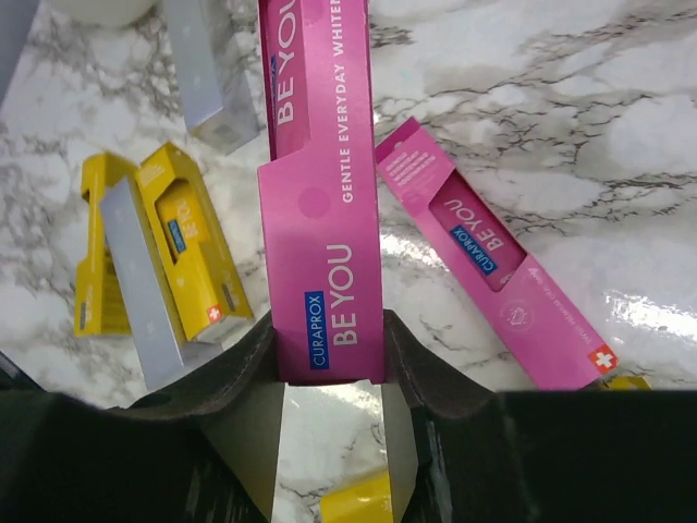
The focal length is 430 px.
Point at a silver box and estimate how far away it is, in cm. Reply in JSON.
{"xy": [211, 75], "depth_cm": 31.7}
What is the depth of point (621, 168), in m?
0.226
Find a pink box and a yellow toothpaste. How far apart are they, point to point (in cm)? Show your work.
Pink box: pixel (528, 311), depth ≈ 20.4 cm
Yellow toothpaste: pixel (204, 282), depth ≈ 29.5 cm
Offset in the image plane ≈ 18.7 cm
Depth offset = 29.5 - 20.4 = 9.1 cm
Straight-line distance = √(offset in the image plane² + depth offset²) = √(18.7² + 9.1²) = 20.8 cm
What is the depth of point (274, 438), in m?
0.116
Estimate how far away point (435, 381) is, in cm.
8.4
